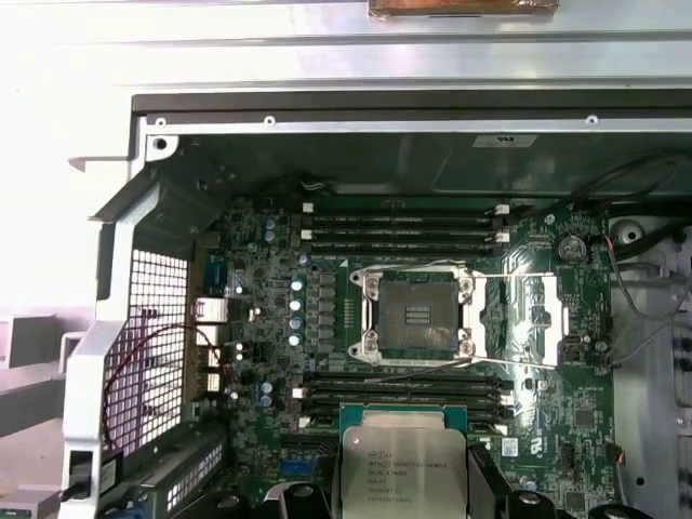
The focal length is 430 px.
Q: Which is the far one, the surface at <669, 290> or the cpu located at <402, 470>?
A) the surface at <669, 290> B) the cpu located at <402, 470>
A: A
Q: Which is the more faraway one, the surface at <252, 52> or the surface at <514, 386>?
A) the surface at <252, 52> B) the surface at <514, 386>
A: A
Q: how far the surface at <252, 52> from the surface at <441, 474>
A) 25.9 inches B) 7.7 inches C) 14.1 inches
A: C
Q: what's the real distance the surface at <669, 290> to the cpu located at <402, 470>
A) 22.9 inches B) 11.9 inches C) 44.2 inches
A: B
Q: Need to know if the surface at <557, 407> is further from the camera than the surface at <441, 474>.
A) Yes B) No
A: A
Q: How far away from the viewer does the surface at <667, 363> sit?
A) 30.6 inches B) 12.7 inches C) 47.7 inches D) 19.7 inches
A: B
